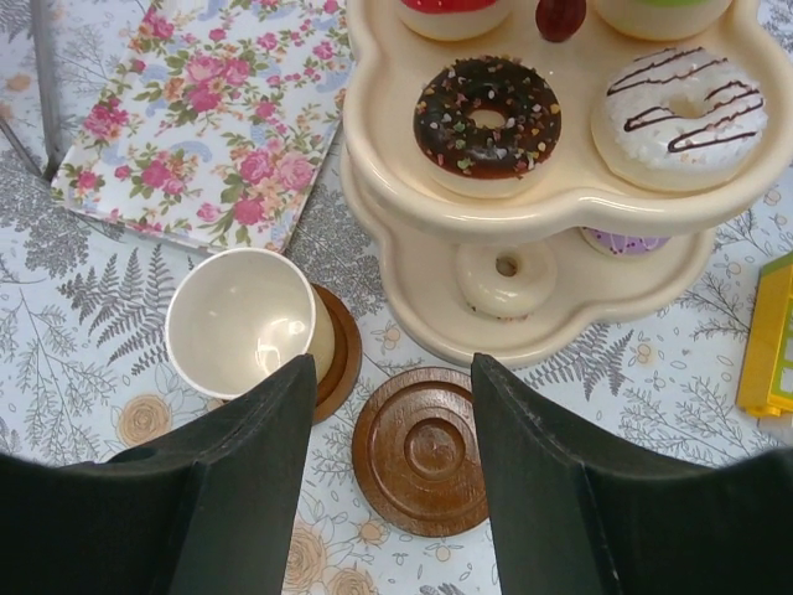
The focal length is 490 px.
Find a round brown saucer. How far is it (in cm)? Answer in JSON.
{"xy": [414, 439], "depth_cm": 32.9}
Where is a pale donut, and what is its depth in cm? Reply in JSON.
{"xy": [678, 120], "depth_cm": 20.0}
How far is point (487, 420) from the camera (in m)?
0.123
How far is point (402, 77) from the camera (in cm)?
25.3
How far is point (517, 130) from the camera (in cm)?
21.0
